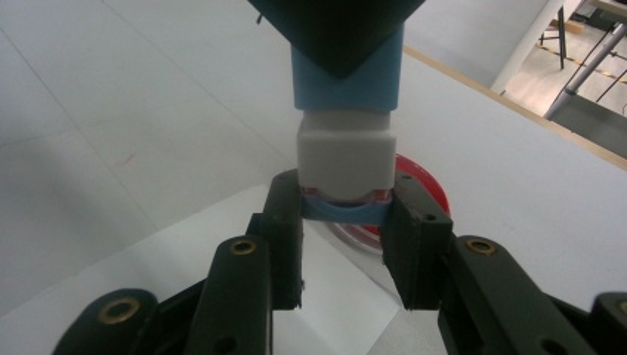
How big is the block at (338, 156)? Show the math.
Real size: about 2.6 cm
Edge pixels: (297, 156), (395, 156)
Size in pixels = 395 - 297 = 98 px
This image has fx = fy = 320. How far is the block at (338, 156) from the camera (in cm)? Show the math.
Distance from the camera = focal length * real size / size in pixels = 320 * 2.6 / 98 = 8.5 cm
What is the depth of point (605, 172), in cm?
31.3
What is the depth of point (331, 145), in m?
0.08
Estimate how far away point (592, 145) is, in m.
0.40
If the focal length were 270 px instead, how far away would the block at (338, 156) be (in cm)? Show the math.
Distance from the camera = focal length * real size / size in pixels = 270 * 2.6 / 98 = 7.2 cm
